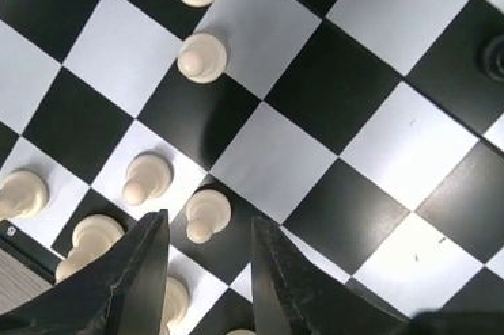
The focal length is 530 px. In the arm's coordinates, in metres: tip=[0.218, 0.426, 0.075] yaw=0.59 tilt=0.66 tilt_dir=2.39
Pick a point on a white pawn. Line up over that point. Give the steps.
White pawn: pixel (204, 213)
Where the gripper would land: (225, 195)
Error right in the picture: about -0.006 m
Error up in the picture: about -0.004 m
Picture right, in the arm's axes = (cos(yaw), sin(yaw)) = (cos(0.59), sin(0.59)) = (0.831, 0.556)
Picture up, in the arm's axes = (-sin(yaw), cos(yaw)) = (-0.556, 0.831)
Move = error right * picture right + error up * picture up = -0.006 * (0.831, 0.556) + (-0.004) * (-0.556, 0.831) = (-0.003, -0.007) m
Goal = tip + move = (0.218, 0.426) + (-0.003, -0.007) = (0.215, 0.419) m
Distance to move = sqrt((-0.003)^2 + (-0.007)^2) = 0.008 m
Lined up before moving (within 0.02 m)? 0.008 < 0.02, so yes
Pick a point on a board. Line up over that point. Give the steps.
Board: pixel (398, 130)
Where the gripper would land: (225, 195)
Error right in the picture: about 0.056 m
Error up in the picture: about 0.024 m
Picture right, in the arm's axes = (cos(yaw), sin(yaw)) = (cos(0.59), sin(0.59)) = (0.831, 0.556)
Picture up, in the arm's axes = (-sin(yaw), cos(yaw)) = (-0.556, 0.831)
Move = error right * picture right + error up * picture up = 0.056 * (0.831, 0.556) + 0.024 * (-0.556, 0.831) = (0.033, 0.051) m
Goal = tip + move = (0.218, 0.426) + (0.033, 0.051) = (0.251, 0.477) m
Distance to move = sqrt(0.033^2 + 0.051^2) = 0.061 m
Lined up before moving (within 0.02 m)? 0.061 >= 0.02, so no
